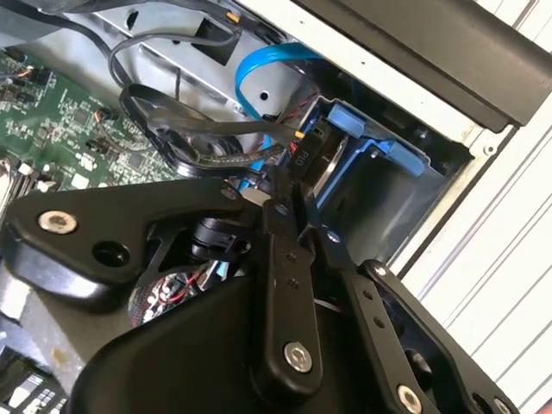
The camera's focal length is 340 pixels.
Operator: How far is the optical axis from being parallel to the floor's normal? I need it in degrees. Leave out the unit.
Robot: 14
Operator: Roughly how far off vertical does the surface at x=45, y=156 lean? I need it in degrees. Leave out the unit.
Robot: 85
